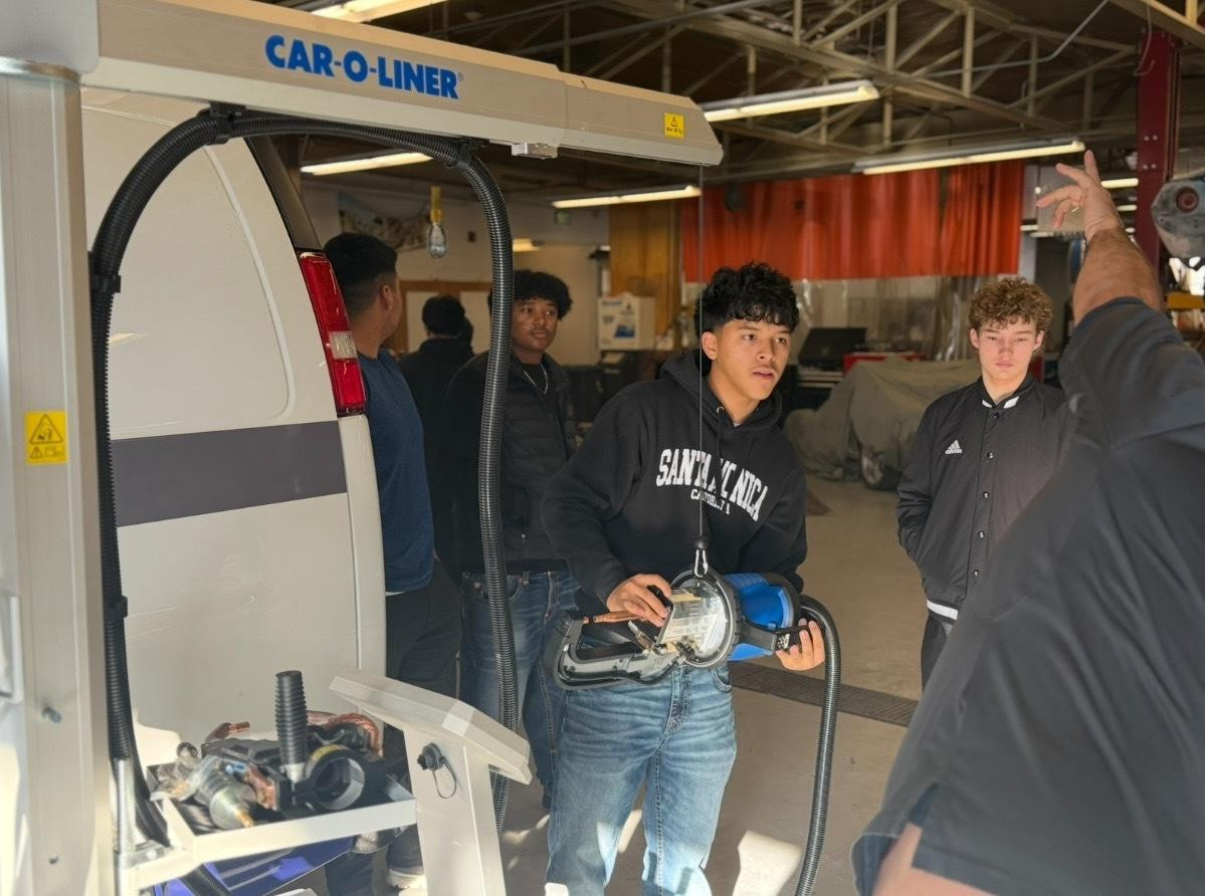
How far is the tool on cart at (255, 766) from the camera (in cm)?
153.2
